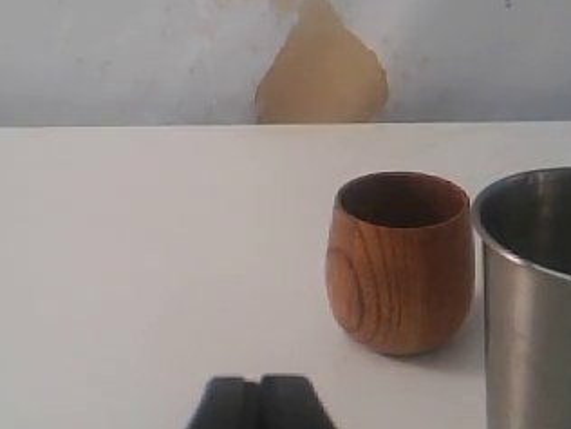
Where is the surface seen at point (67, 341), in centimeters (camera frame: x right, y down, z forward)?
(-11.4, 6.6, 46.1)

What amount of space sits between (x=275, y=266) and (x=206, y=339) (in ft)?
0.27

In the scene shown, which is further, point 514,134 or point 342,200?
point 514,134

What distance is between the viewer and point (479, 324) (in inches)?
18.53

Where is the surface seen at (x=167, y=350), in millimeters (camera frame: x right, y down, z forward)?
(-61, 69, 455)

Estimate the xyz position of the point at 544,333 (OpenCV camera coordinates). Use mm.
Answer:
(87, 40, 307)

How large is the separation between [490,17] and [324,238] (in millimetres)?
267

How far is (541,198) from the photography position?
1.163 ft

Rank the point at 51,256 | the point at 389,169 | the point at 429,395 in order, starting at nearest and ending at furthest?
the point at 429,395
the point at 51,256
the point at 389,169

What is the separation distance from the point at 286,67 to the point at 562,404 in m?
0.46

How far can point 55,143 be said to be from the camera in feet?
2.28

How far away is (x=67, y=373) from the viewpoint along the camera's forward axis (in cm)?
43.7

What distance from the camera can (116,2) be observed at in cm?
70.4

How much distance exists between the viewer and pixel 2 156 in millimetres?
674

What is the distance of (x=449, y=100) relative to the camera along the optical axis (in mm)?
746

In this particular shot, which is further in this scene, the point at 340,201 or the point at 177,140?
the point at 177,140

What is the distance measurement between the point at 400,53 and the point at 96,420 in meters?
0.43

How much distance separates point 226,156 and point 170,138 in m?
0.06

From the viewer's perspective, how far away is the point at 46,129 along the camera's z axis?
72.3cm

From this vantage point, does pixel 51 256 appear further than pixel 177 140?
No

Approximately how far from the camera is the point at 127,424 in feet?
1.33

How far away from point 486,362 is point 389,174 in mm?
133

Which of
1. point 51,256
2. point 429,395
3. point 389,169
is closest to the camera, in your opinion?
point 429,395
